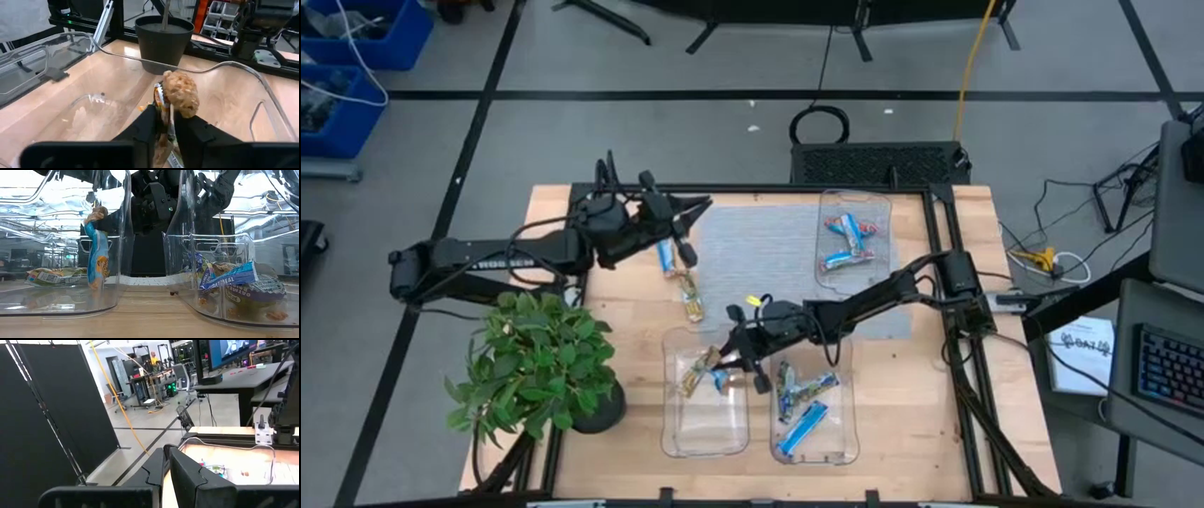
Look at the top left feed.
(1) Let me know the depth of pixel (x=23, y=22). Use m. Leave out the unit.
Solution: 1.749
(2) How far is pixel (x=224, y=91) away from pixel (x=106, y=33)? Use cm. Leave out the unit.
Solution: 36.3
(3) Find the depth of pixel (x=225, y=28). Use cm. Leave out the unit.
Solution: 179.9
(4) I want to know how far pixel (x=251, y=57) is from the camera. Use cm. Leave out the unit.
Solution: 36.7
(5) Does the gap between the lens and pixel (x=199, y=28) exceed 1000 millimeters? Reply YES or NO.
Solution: YES
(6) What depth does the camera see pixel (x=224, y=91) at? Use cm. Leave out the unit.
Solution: 29.7
